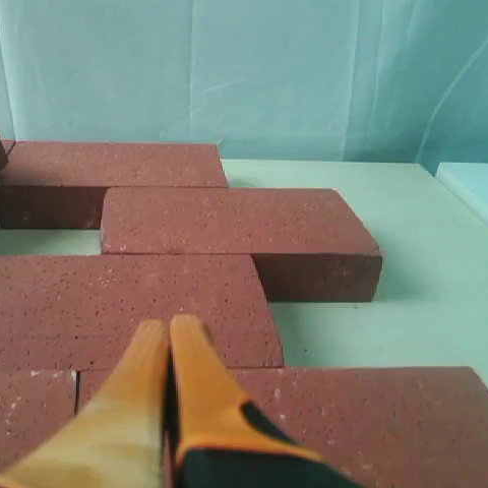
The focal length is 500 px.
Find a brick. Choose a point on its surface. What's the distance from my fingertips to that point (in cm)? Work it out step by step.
Where the fingertips would meet: pixel (172, 356), depth ≈ 12.0 cm
Brick: pixel (314, 253), depth ≈ 40.3 cm
Forward = object depth − fingertip depth = 40.3 − 12.0 = 28.3 cm
Right of the fingertips ≈ 11.3 cm
Down from the fingertips ≈ -0.8 cm
Distance = √(forward² + right² + down²) = √(28.3² + 11.3² + (-0.8)²) = 30.5 cm
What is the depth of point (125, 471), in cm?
6.1
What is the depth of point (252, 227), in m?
0.44
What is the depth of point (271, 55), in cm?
63.8
